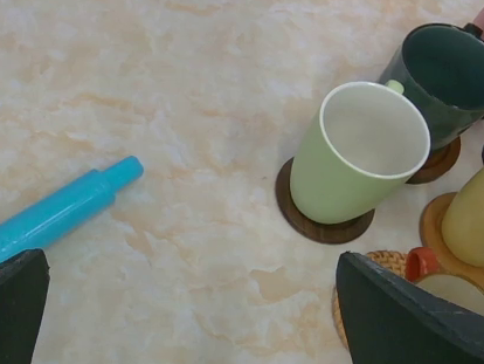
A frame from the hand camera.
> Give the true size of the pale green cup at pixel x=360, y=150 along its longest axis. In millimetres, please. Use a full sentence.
The span of the pale green cup at pixel x=360, y=150 along its longest direction is 116 mm.
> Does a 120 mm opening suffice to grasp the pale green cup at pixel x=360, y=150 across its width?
Yes.
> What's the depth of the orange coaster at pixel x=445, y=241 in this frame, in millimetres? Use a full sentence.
The orange coaster at pixel x=445, y=241 lies at roughly 433 mm from the camera.
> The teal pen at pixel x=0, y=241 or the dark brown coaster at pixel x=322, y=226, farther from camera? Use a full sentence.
Of the teal pen at pixel x=0, y=241 and the dark brown coaster at pixel x=322, y=226, the one sitting further away is the dark brown coaster.
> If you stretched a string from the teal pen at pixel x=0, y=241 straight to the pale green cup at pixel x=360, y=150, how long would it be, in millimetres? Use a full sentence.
The estimated distance from the pale green cup at pixel x=360, y=150 to the teal pen at pixel x=0, y=241 is 287 mm.
